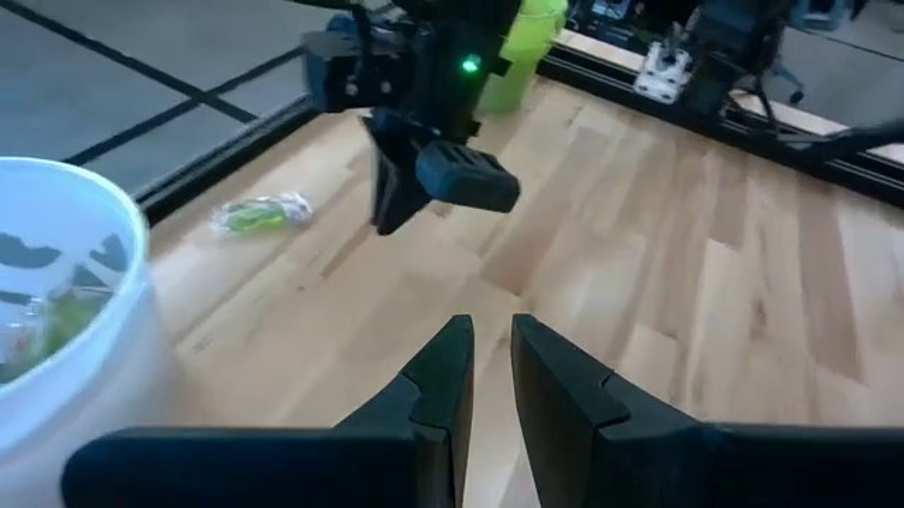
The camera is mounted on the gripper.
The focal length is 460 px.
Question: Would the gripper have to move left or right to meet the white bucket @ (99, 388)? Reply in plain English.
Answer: Hmm, left.

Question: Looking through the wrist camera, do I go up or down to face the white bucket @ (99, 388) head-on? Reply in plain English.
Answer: Nudge it down.

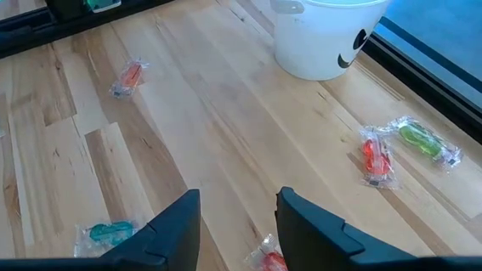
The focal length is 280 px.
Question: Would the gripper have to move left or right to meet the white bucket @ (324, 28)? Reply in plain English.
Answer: Hmm, right.

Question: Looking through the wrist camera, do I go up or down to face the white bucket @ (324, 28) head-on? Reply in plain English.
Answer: Nudge it up.

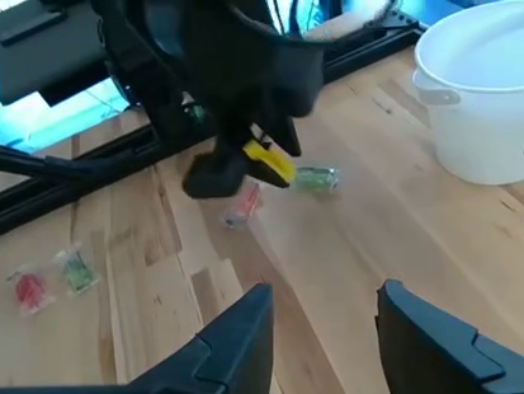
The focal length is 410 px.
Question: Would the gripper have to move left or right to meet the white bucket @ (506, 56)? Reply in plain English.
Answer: Hmm, right.

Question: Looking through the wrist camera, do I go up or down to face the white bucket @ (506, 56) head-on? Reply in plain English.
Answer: Nudge it up.

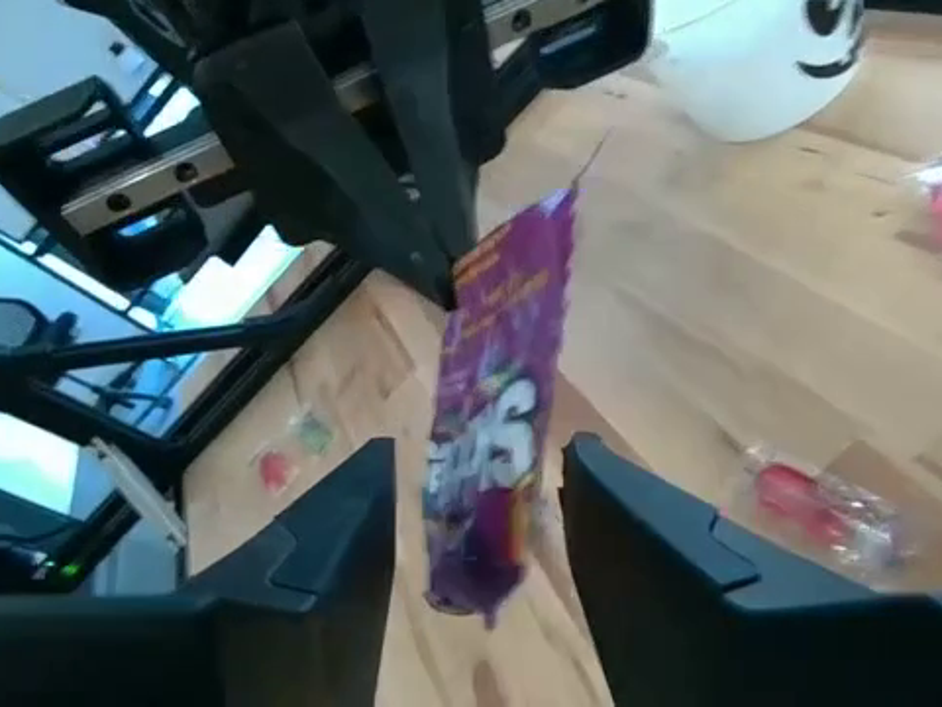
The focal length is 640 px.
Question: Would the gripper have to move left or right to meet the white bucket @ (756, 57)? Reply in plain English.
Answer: Hmm, right.

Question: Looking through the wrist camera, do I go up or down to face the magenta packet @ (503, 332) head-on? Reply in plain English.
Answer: Nudge it up.

